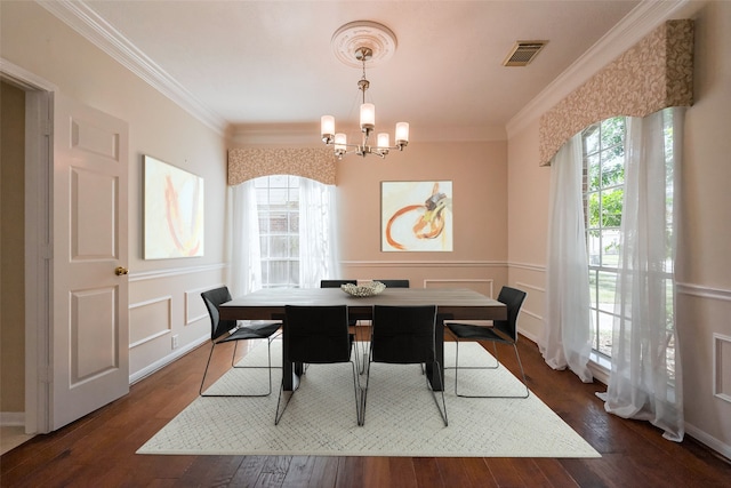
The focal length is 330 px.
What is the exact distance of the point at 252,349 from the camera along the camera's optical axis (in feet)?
12.5

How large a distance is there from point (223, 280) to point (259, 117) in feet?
7.47

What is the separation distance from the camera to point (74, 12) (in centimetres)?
224

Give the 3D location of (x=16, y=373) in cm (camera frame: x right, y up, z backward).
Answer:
(-232, -86, -217)

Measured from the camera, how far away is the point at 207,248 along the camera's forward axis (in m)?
4.11

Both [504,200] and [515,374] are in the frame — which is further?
[504,200]

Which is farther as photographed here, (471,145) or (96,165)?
(471,145)

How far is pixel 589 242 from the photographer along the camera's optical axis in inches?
123

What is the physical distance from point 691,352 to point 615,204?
1293mm

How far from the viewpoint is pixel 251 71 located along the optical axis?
312 cm

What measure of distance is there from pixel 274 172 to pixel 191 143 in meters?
1.14

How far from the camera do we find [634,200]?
2.32 metres

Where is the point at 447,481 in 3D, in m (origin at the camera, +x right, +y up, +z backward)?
(0.41, -1.21, -1.66)

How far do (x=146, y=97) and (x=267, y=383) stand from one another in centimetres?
286

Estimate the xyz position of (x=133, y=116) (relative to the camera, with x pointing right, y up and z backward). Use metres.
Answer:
(-2.06, 1.13, -2.89)

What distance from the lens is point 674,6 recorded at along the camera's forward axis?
2123mm

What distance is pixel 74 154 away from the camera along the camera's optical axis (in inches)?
87.2

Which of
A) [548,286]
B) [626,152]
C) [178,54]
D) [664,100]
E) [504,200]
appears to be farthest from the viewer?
[504,200]

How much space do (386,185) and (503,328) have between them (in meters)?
2.64

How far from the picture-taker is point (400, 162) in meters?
4.73

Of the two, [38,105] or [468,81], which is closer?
[38,105]

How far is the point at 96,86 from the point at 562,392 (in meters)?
4.41

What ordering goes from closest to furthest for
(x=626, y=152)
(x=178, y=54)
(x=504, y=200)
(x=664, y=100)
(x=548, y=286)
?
1. (x=664, y=100)
2. (x=626, y=152)
3. (x=178, y=54)
4. (x=548, y=286)
5. (x=504, y=200)
